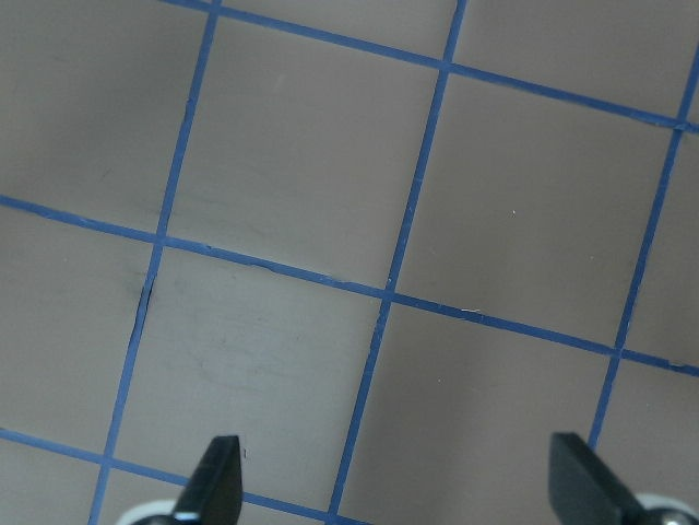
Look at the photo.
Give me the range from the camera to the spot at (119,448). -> Close to 20.6in.
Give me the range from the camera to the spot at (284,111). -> Close to 20.1in.
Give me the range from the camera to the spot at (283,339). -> Close to 20.4in.
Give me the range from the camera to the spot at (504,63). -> Close to 20.0in.
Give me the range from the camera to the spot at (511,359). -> Close to 20.3in.
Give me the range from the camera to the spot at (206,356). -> Close to 20.5in.
